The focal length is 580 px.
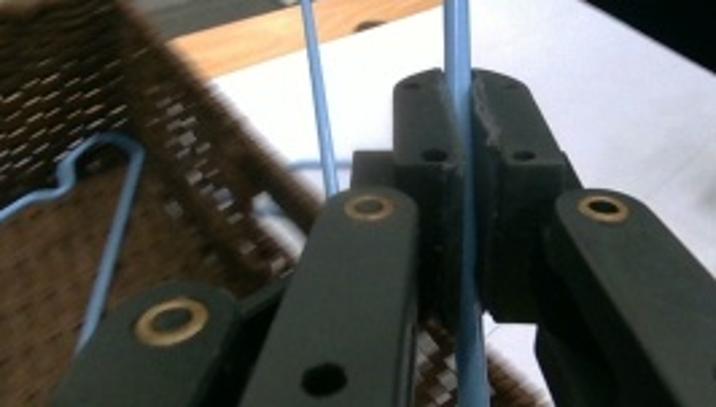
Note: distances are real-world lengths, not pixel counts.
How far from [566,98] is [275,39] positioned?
0.285 meters

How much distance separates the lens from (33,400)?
0.289 meters

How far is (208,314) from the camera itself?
0.215 feet

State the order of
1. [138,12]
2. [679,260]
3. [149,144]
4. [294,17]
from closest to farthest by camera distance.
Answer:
1. [679,260]
2. [138,12]
3. [149,144]
4. [294,17]

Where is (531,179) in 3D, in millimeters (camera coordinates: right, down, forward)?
(25, -3, 82)

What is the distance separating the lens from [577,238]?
7.1 cm

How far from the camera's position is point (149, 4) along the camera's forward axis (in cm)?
176.4

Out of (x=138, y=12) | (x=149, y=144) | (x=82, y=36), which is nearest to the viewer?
(x=138, y=12)

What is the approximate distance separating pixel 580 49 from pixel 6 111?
1.679ft

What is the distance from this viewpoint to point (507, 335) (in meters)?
0.341

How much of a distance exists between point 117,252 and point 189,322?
0.307m

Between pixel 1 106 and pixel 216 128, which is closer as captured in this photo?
pixel 216 128

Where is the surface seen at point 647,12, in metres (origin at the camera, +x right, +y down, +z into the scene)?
(0.567, -0.375, 1.075)

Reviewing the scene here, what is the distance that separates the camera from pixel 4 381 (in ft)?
0.963

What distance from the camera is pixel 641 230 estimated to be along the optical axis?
71mm

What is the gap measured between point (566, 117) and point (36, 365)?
42.6 cm

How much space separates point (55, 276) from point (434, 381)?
0.224m

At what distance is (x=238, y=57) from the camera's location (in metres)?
0.541

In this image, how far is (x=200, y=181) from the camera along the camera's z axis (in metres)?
0.329

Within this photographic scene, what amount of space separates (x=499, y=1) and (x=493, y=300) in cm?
62.4

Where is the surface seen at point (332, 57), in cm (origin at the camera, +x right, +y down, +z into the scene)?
(-2.2, -13.1, 52.4)

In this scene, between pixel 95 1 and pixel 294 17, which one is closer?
pixel 95 1

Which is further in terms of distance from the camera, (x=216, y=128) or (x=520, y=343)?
(x=520, y=343)
